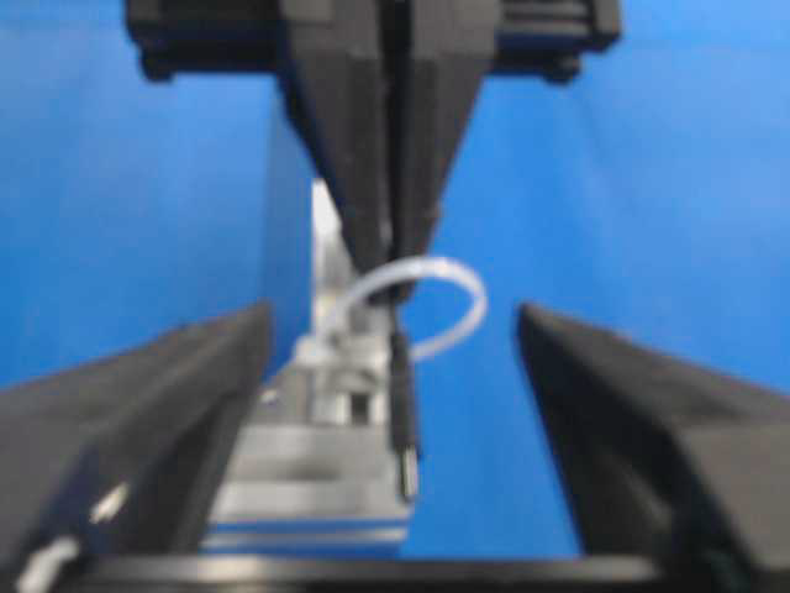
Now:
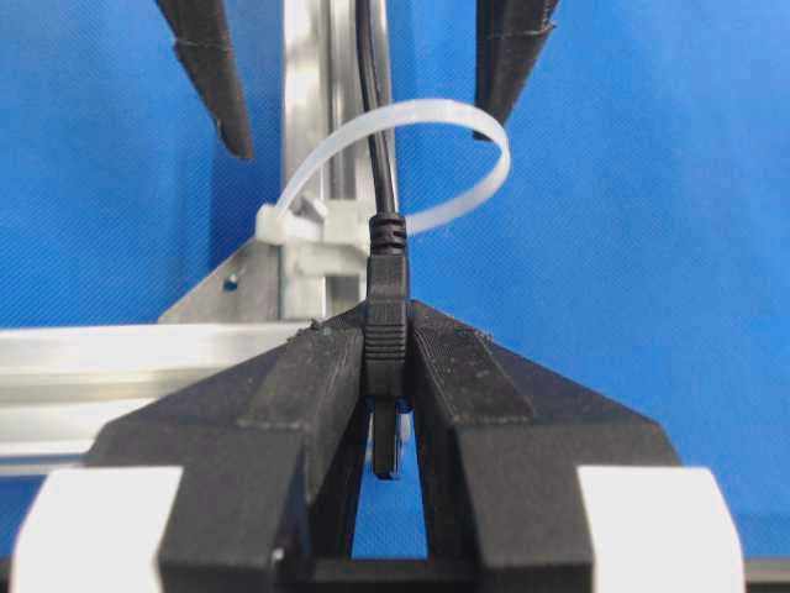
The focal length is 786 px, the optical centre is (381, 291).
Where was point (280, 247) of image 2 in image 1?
[313, 370]
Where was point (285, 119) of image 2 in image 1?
[318, 276]
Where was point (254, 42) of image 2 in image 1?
[291, 220]
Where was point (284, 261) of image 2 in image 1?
[316, 380]
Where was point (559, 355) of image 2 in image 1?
[532, 466]
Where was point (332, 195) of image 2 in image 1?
[353, 333]
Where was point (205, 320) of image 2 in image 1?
[253, 425]
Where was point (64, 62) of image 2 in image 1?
[141, 231]
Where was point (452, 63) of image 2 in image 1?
[445, 238]
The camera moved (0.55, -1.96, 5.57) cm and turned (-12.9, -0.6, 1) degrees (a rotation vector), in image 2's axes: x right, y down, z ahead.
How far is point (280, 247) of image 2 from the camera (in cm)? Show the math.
Same point in image 1: (313, 370)
Lens distortion: small
Without the rotation = (313, 370) rotated by (12.9, 0.6, -1) degrees = (321, 193)
Disparity in y = 193 − 247 = -54 px
Pixels from centre = 193 − 291 = -98 px
Depth = (focal length × move down − pixels from centre × move ahead) ÷ disparity = (786 × (-1.96) − (-98) × 5.57) ÷ (-54) = (-1540.56 − (-545.86)) ÷ (-54) = -994.7 ÷ (-54) = 18.4 cm
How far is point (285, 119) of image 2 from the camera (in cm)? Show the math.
Same point in image 1: (318, 276)
Lens distortion: small
Without the rotation = (318, 276) rotated by (12.9, 0.6, -1) degrees = (323, 96)
Disparity in x = 323 − 285 = 38 px
Pixels from centre = 323 − 381 = -58 px
Depth = (focal length × move right − pixels from centre × move ahead) ÷ disparity = (786 × 0.55 − (-58) × 5.57) ÷ 38 = (432.3 − (-323.06)) ÷ 38 = 755.36 ÷ 38 = 19.9 cm
